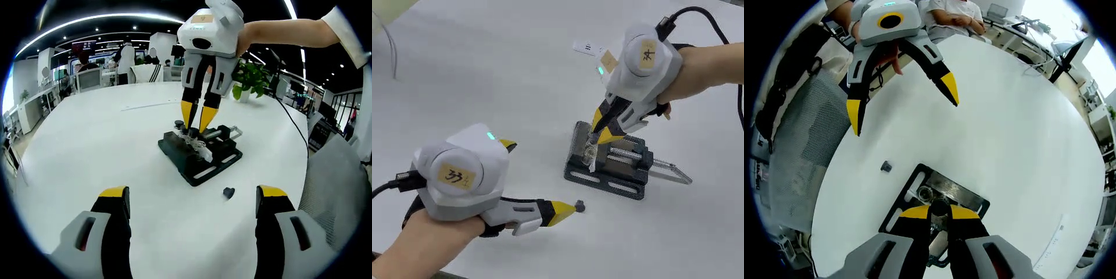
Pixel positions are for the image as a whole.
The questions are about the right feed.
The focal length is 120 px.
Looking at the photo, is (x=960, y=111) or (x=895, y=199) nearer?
(x=895, y=199)

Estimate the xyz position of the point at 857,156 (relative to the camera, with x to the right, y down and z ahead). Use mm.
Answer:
(-155, 17, 206)

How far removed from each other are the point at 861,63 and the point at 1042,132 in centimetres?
37.3

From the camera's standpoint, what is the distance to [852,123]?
12.9cm

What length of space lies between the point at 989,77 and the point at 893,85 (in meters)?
0.24

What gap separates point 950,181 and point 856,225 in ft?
0.67

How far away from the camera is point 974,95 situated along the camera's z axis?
0.786ft

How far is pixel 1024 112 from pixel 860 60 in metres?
0.33

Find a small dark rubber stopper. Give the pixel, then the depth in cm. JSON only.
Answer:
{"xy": [940, 207], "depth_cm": 12.0}

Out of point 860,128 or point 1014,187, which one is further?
point 1014,187

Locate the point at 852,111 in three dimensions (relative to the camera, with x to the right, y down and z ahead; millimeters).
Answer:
(-104, -45, 123)

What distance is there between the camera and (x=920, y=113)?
22.7 centimetres

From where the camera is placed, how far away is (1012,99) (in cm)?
23.9

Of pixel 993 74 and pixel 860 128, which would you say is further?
pixel 993 74

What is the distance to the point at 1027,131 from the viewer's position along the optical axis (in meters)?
0.21

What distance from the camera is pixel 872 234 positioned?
163 mm

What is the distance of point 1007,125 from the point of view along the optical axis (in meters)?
0.22

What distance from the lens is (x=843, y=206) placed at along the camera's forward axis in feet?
0.58
